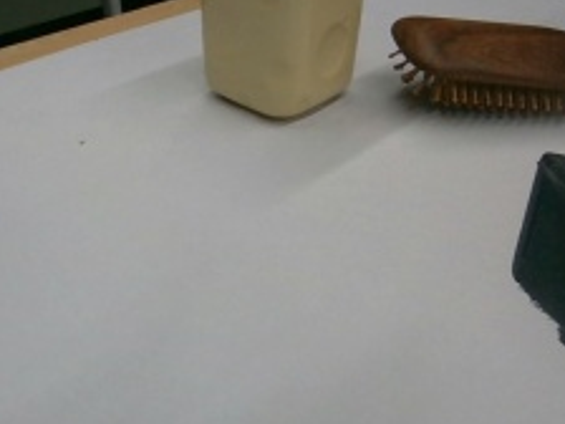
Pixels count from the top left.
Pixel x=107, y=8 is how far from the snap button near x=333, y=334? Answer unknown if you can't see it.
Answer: unknown
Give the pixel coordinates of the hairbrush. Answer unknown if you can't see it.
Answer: x=503, y=61
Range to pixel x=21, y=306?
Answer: around 8.4 in
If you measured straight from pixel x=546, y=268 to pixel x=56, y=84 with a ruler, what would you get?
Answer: around 14.9 in
